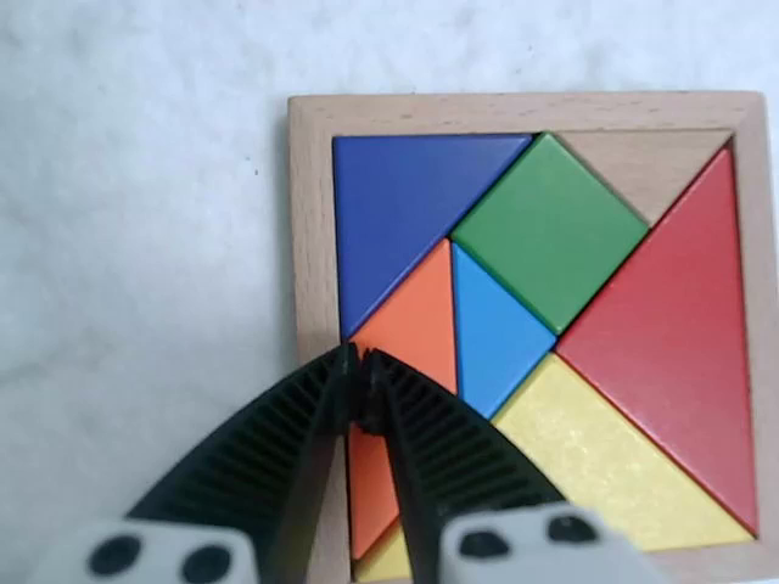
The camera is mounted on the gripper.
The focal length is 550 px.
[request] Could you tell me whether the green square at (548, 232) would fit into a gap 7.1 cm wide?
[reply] yes
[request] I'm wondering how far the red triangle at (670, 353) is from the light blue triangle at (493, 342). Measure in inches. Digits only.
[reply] 1.7
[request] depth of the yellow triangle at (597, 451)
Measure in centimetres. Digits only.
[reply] 13.1
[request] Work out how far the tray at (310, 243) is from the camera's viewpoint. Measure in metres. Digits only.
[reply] 0.127
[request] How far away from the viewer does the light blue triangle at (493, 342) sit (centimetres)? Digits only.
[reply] 12.8
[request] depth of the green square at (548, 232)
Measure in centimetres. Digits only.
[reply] 13.1
